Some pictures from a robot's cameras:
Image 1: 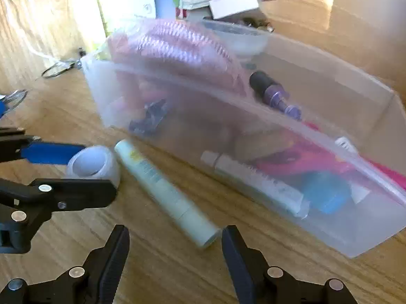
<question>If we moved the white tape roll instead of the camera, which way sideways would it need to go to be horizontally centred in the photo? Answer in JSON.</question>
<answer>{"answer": "right"}</answer>
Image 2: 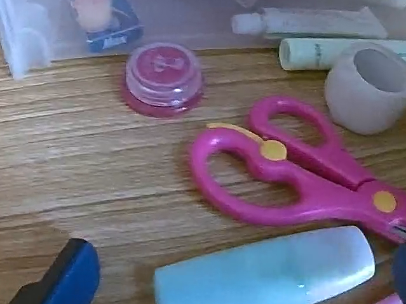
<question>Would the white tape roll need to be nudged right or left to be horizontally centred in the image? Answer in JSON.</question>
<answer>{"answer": "left"}</answer>
